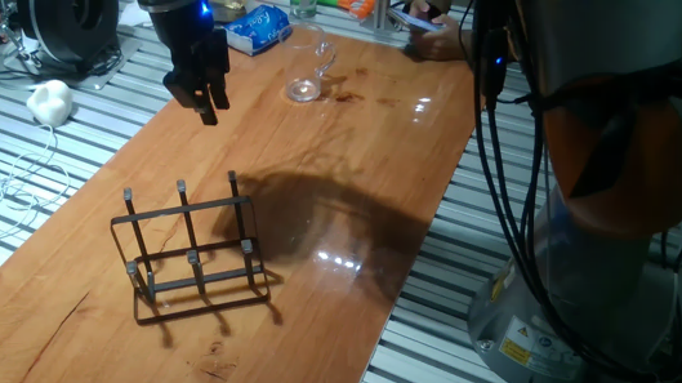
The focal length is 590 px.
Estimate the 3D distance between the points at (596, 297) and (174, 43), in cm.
57.3
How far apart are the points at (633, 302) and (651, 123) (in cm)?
26.7
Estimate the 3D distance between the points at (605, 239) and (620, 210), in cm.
3.4
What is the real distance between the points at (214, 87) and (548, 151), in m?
0.476
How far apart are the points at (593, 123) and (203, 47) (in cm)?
48.9
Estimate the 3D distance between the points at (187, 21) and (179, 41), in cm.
2.8
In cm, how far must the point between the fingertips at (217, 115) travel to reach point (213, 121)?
2.7
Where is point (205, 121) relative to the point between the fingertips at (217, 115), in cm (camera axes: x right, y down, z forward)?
-1.3, 1.4, -2.7
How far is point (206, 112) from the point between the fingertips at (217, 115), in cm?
3.8
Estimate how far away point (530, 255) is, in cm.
69.0
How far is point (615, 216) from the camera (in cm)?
50.1
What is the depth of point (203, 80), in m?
0.775
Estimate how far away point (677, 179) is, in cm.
47.7
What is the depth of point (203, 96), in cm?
78.8
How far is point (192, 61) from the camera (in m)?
0.758
